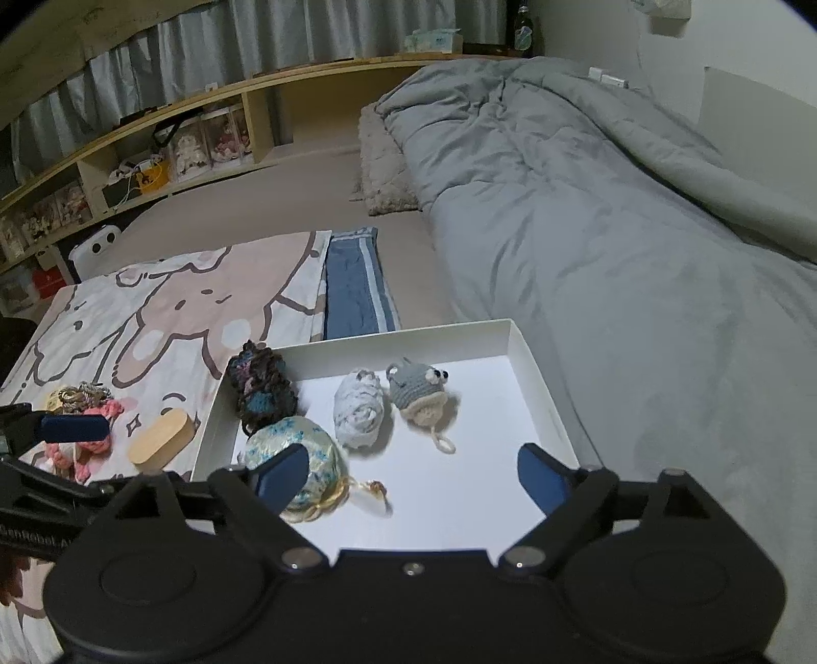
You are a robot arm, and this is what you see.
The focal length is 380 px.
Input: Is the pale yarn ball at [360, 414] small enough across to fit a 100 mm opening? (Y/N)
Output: Y
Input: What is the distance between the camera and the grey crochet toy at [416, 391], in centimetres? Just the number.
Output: 33.8
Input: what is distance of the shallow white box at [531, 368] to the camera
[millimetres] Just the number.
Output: 353
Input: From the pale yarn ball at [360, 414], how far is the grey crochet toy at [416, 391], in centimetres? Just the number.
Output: 5.4
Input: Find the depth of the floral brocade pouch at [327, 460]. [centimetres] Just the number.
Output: 30.5
